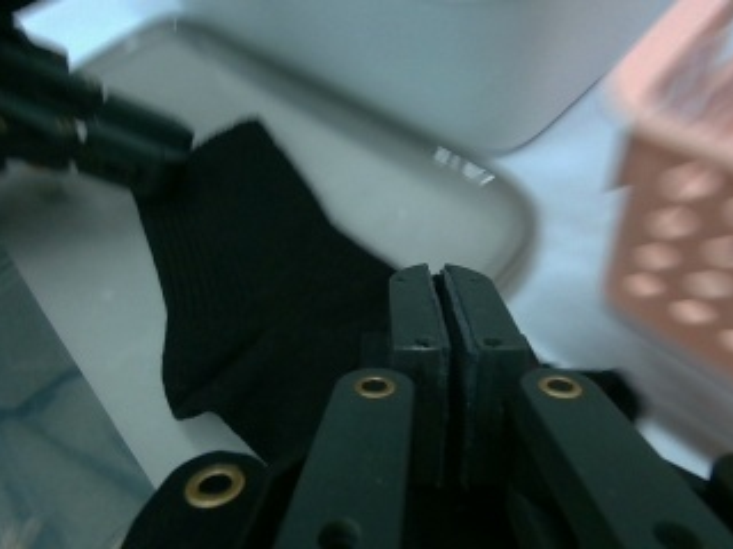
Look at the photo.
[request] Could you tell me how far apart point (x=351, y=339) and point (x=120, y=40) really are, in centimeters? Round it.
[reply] roughly 30 cm
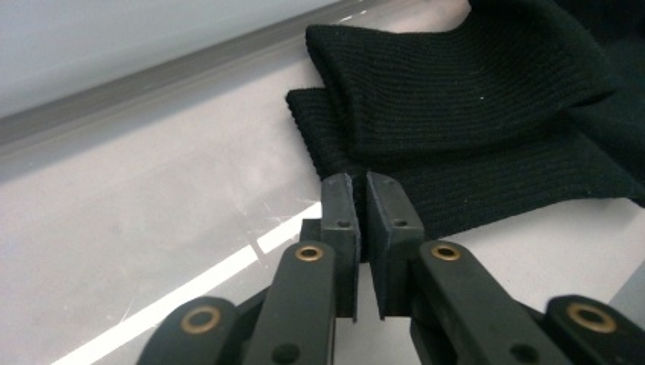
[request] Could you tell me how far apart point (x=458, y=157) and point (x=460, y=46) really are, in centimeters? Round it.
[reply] roughly 7 cm
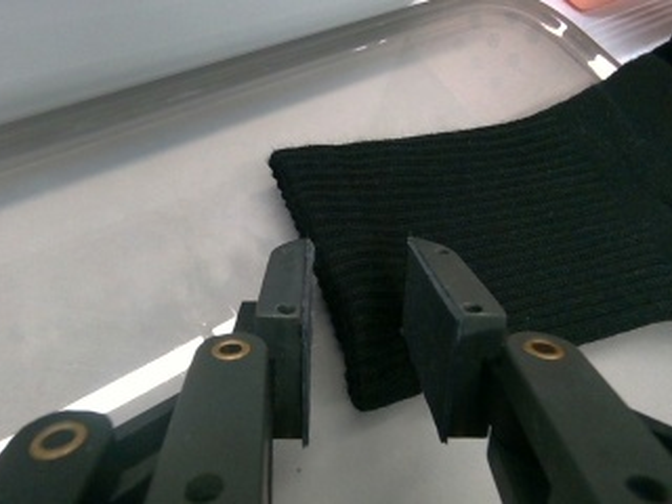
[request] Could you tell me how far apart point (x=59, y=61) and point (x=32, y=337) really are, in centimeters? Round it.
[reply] roughly 7 cm
